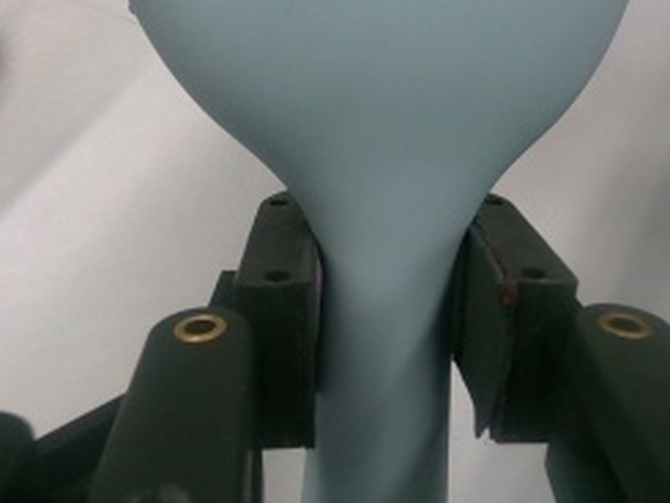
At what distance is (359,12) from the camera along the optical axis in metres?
0.075

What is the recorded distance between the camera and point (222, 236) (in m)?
0.218

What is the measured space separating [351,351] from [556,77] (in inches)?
1.98

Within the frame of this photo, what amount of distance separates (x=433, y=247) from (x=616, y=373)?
0.112 ft

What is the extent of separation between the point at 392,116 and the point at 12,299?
0.181m

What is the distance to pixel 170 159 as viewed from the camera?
0.238 meters

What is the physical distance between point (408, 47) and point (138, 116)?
0.197m

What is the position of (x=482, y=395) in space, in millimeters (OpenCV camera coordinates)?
(22, 21, 87)

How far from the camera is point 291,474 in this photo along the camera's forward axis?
175mm

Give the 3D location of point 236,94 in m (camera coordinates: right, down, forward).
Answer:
(-0.014, -0.022, 0.084)

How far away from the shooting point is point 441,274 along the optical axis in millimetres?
95

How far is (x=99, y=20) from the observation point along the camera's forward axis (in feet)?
0.922

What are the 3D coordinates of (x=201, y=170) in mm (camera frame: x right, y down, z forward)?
(-52, -31, 234)

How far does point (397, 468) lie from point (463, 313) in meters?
0.027

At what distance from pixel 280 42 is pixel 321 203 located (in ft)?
0.082

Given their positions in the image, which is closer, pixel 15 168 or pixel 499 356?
pixel 499 356

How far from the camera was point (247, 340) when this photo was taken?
0.076 meters

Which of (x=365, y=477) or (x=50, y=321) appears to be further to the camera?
(x=50, y=321)

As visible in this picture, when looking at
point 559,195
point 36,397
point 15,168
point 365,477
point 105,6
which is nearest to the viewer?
point 365,477

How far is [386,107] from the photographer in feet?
0.268

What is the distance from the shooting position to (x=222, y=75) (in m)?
0.082

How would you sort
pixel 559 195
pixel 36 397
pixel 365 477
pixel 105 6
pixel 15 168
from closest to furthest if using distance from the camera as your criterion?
pixel 365 477 < pixel 36 397 < pixel 559 195 < pixel 15 168 < pixel 105 6

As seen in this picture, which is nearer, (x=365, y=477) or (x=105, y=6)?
(x=365, y=477)
